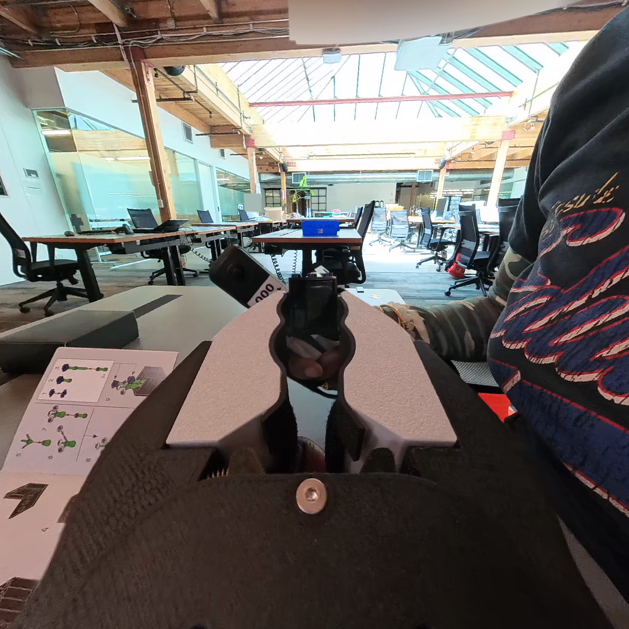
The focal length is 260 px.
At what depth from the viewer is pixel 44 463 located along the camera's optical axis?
0.686 ft

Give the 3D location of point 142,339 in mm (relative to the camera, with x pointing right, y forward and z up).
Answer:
(-288, 444, -43)

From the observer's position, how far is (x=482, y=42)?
3195mm

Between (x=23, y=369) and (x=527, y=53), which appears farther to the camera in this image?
(x=527, y=53)

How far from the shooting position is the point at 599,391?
154 mm

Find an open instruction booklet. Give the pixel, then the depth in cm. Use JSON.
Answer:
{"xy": [85, 408], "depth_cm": 22.2}

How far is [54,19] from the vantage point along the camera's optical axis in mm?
3366

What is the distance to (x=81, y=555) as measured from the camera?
4.5 cm

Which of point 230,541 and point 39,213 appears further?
point 39,213

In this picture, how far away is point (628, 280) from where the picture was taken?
15.6 cm

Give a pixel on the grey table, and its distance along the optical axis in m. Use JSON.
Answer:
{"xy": [190, 306], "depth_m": 0.615}

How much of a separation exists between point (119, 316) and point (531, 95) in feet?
23.175

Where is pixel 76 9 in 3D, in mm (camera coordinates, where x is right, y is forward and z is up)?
(-2949, 3270, 3782)

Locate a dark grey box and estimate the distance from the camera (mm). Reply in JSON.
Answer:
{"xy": [68, 333], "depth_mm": 349}

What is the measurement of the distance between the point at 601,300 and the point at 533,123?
280.29 inches

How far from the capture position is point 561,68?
4.139 metres

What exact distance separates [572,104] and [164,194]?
5.004m

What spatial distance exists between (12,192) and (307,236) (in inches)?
189.19

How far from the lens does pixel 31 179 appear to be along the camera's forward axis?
13.200 feet

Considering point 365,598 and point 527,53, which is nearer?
point 365,598
